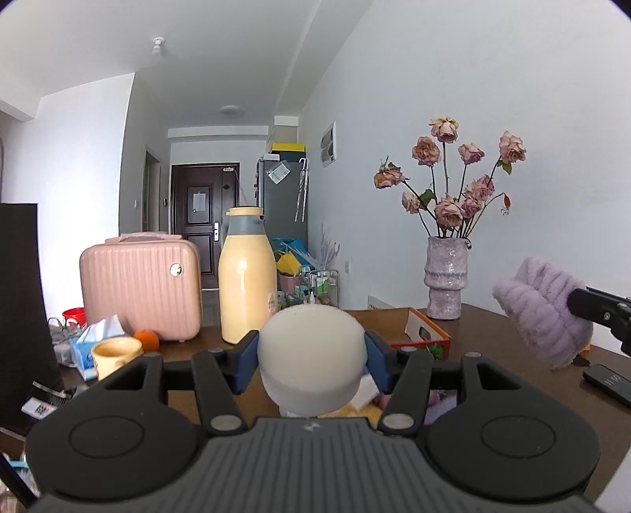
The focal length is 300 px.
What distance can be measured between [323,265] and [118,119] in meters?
2.593

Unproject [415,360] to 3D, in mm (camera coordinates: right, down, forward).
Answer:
(34, 33, 93)

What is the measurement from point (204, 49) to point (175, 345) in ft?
8.874

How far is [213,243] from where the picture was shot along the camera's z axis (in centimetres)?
474.7

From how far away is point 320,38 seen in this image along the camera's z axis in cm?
192.0

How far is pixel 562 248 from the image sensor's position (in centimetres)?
58.3

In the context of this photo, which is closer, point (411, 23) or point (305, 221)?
point (411, 23)

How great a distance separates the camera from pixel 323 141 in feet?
8.568

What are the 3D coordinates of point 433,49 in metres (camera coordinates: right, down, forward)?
(0.532, -0.951, 0.981)

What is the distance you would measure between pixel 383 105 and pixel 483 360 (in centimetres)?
174.9

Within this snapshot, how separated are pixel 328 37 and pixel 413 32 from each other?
3.769 feet

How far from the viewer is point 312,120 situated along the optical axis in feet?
9.984

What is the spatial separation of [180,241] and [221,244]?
4.336 meters

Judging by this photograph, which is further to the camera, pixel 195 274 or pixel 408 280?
pixel 408 280

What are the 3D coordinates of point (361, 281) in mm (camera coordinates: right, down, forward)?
(319, 125, 1967)

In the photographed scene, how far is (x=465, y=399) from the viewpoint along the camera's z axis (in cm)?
6.5

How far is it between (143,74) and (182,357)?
10.467 feet

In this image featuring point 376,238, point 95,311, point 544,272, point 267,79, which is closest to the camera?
point 544,272

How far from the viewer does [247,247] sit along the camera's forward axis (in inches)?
25.34

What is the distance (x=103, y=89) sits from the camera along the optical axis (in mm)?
2104

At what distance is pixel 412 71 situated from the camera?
117.1 centimetres

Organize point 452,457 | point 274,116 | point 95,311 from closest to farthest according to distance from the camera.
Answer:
1. point 452,457
2. point 95,311
3. point 274,116

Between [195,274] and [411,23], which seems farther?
[411,23]
